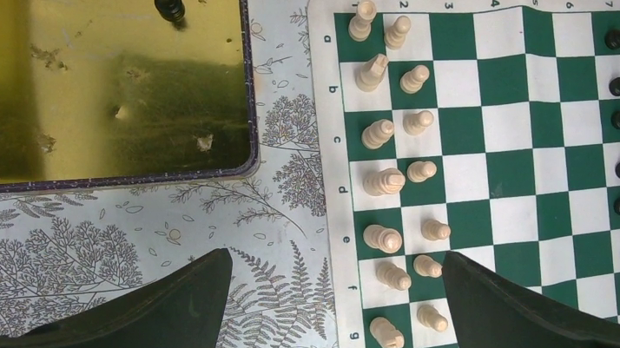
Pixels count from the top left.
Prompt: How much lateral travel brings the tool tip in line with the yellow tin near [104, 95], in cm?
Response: left by 16.0 centimeters

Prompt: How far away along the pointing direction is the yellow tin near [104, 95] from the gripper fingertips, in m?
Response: 0.139 meters

